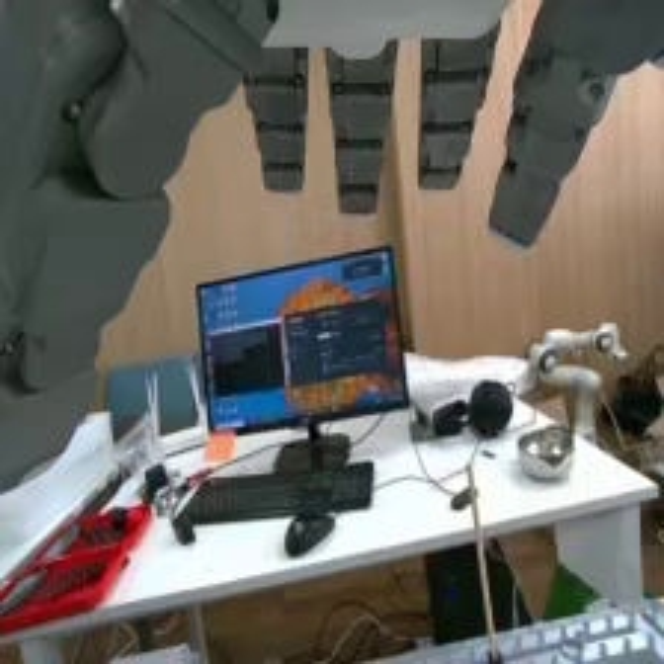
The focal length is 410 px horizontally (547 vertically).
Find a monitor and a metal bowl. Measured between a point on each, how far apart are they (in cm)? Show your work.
Monitor: at (306, 345), depth: about 109.2 cm
Metal bowl: at (543, 455), depth: about 82.0 cm
Difference across the image: about 52.6 cm
Depth difference = 109.2 - 82.0 = 27.2 cm
Total distance = sqrt(difference across the image^2 + depth difference^2) = sqrt(52.6^2 + 27.2^2) = 59.2 cm
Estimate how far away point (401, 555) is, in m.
0.729
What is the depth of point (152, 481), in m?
1.068
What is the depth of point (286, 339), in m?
1.099
